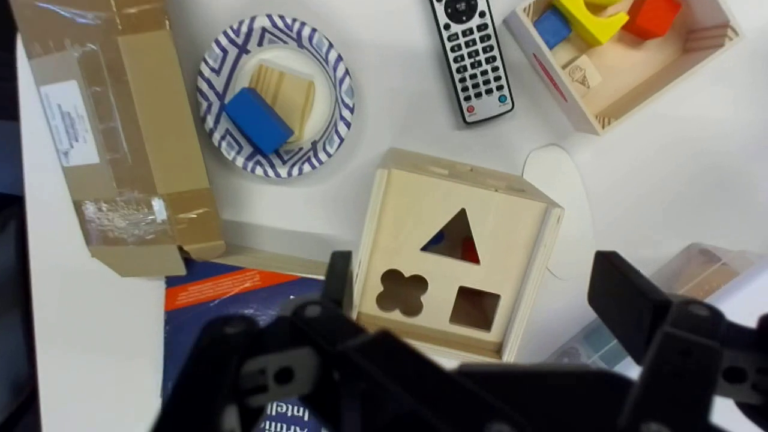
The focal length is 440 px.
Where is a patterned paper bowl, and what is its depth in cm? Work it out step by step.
Position in the image: (273, 38)
Edge pixels: (204, 123), (347, 68)
Size in the image = √((347 − 204)² + (123 − 68)²) = 153 px
Real size ≈ 15.0 cm
Depth = focal length × real size ÷ size in the image = 440 × 15.0 ÷ 153 = 43.1 cm
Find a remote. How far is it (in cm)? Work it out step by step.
Position in the image: (483, 54)
Edge pixels: (447, 63), (499, 48)
Size in the image = √((499 − 447)² + (63 − 48)²) = 54 px
Real size ≈ 5.0 cm
Depth = focal length × real size ÷ size in the image = 440 × 5.0 ÷ 54 = 40.7 cm
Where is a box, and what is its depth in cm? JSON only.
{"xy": [99, 48], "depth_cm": 37.4}
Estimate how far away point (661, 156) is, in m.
0.446
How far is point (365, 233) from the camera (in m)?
0.327
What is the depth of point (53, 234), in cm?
50.9
